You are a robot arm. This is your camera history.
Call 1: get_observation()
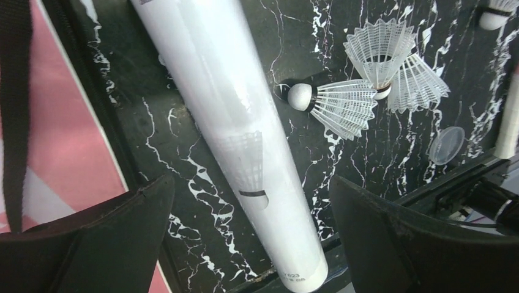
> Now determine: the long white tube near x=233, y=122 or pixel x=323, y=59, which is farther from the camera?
pixel x=323, y=59
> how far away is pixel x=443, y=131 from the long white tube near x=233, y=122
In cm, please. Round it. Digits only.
37
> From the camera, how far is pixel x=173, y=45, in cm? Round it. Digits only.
17
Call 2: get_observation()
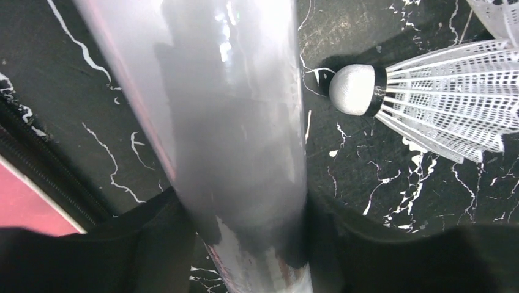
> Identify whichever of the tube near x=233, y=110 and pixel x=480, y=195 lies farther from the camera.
pixel x=480, y=195
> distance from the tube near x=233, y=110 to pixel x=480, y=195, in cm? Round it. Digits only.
27
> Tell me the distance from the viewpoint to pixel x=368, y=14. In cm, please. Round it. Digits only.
13
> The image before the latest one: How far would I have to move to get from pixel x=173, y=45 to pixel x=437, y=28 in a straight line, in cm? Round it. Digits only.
32
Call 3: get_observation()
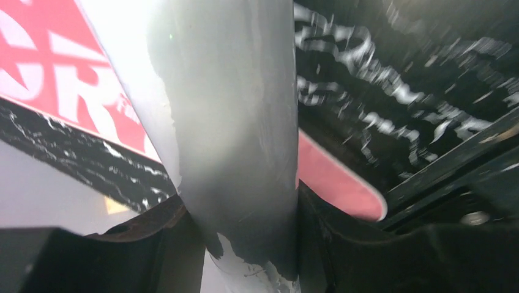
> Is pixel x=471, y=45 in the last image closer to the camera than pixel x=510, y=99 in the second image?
No.
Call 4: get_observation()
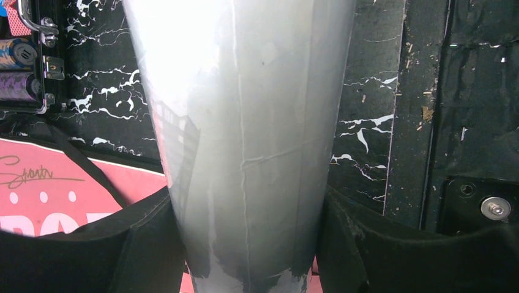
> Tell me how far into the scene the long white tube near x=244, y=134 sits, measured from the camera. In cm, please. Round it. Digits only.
7
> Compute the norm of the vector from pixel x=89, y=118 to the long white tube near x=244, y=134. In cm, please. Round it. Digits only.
38
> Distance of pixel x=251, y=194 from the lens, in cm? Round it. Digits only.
8
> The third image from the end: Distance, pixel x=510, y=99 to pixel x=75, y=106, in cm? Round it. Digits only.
20
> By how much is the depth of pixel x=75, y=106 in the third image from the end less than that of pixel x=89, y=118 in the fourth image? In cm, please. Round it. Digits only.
23
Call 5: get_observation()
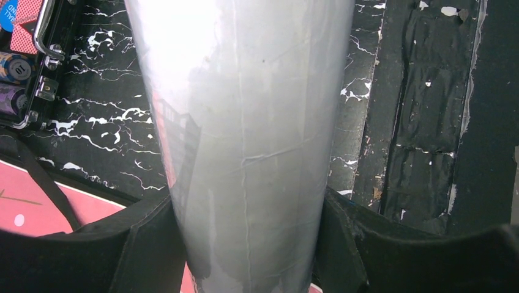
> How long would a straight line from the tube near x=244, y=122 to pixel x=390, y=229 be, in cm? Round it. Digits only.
5
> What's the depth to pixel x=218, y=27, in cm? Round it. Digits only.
6
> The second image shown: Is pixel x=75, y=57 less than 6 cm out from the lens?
No.
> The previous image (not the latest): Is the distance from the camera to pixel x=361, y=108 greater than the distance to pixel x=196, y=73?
Yes.
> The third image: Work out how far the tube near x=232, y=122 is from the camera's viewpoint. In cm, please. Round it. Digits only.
7
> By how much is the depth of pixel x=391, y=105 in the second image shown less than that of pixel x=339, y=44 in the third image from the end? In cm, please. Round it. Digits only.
8
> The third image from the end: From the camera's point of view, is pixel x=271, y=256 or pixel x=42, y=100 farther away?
pixel x=42, y=100
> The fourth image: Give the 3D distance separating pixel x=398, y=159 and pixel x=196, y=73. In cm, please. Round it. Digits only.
24
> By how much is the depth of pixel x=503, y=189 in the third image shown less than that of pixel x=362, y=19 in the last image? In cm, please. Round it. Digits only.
6
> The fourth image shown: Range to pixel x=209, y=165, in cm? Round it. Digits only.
7
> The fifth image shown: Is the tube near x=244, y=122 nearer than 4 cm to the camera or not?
No.
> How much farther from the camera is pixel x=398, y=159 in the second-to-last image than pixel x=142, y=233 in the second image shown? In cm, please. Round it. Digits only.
18
